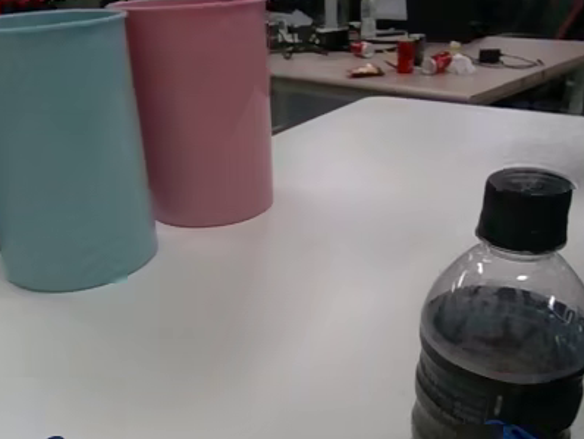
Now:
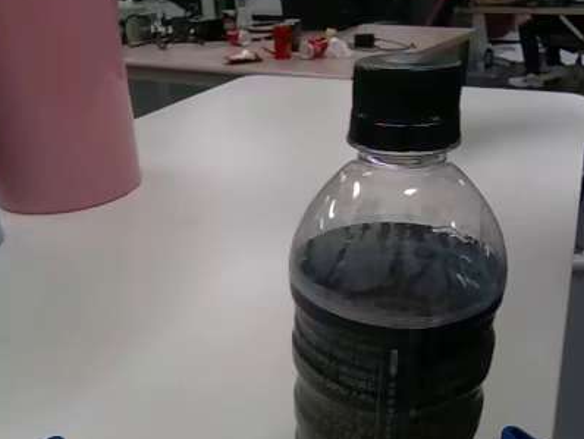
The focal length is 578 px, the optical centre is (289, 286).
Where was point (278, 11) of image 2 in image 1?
[402, 16]
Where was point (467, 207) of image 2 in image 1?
[568, 293]
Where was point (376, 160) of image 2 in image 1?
[497, 252]
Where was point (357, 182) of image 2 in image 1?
[481, 264]
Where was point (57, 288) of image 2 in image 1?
[205, 297]
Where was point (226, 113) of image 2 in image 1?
[351, 136]
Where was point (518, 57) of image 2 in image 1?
out of view
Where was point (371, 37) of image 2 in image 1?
[497, 52]
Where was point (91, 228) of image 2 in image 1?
[231, 243]
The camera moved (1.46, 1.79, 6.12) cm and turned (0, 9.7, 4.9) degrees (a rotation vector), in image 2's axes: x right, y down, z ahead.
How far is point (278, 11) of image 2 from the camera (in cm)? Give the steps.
Match in image 1: (402, 16)
Lens distortion: small
With the camera's turn undone = (402, 16) rotated by (0, -9.7, -4.9) degrees = (280, 16)
Shift in y = 16 − 11 = 5 px, too small to triangulate
Depth by eye ≈ 625.9 cm
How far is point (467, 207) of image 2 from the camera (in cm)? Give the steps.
Match in image 1: (568, 293)
Lens distortion: small
With the camera's turn undone = (568, 293) rotated by (0, -9.7, -4.9) degrees = (455, 274)
Shift in y = 274 − 207 = 67 px
Pixels from centre = 274 − 286 = -12 px
Depth = (focal length × move down − pixels from centre × move ahead) ÷ shift = (578 × 1.79 − (-12) × 6.12) ÷ 67 = (1034.62 − (-73.44)) ÷ 67 = 1108.06 ÷ 67 = 16.5 cm
